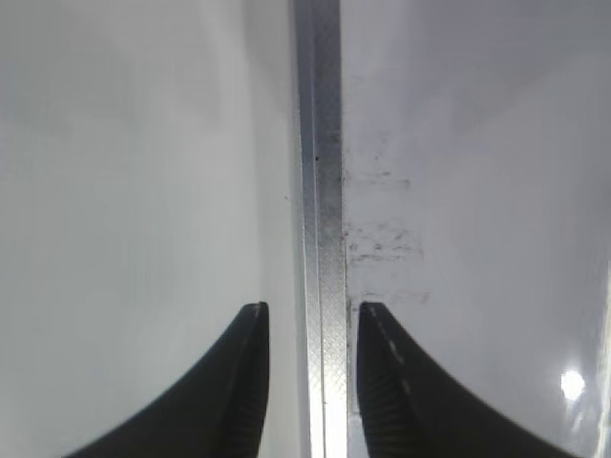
the surface at x=524, y=239 observed depth: 195 millimetres.
lens-to-surface at x=425, y=312 distance: 197 millimetres.
distance from the surface at x=524, y=239 to the surface at x=255, y=381: 145 millimetres.
